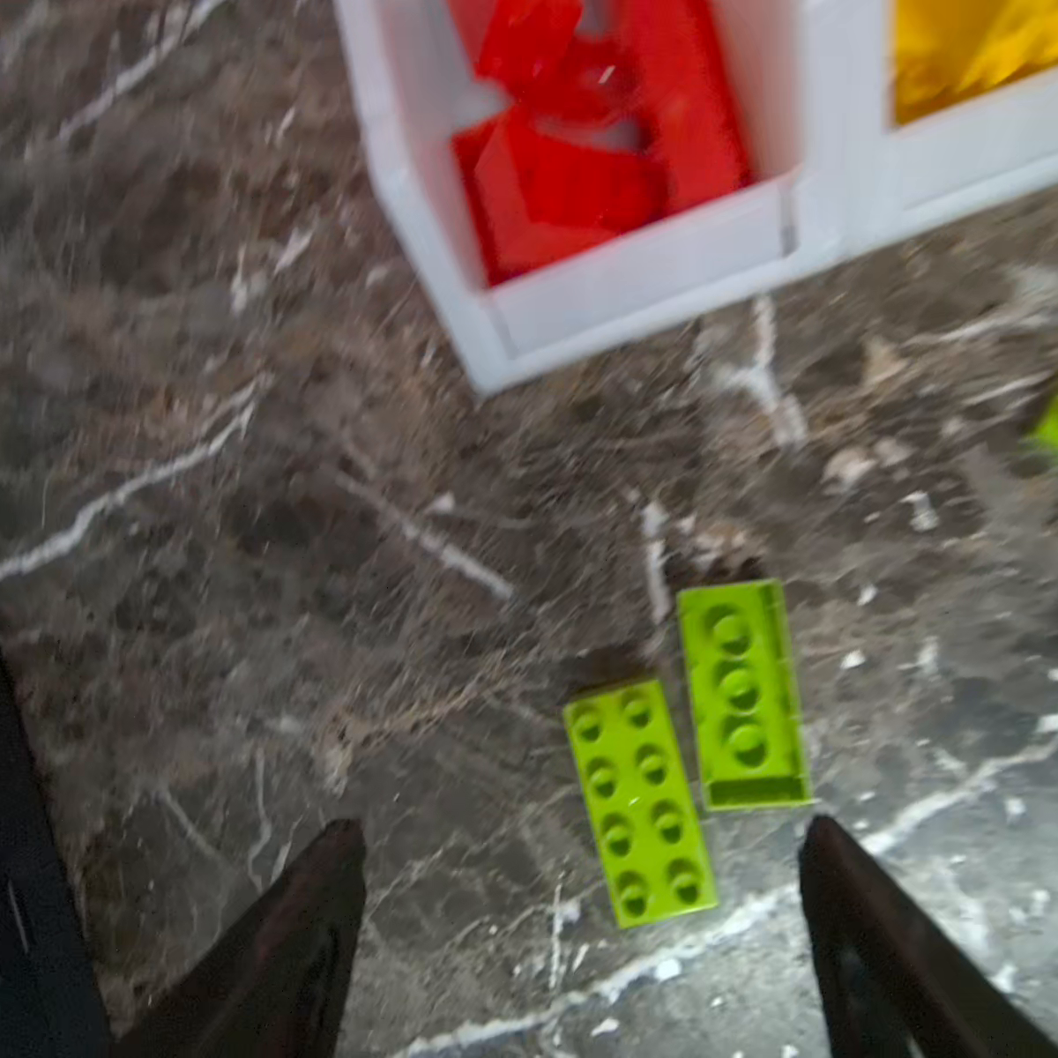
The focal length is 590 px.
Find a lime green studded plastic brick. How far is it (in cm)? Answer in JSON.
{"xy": [636, 791], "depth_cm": 18.4}
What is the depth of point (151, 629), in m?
0.24
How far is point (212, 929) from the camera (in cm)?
22.4
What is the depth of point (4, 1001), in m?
0.20
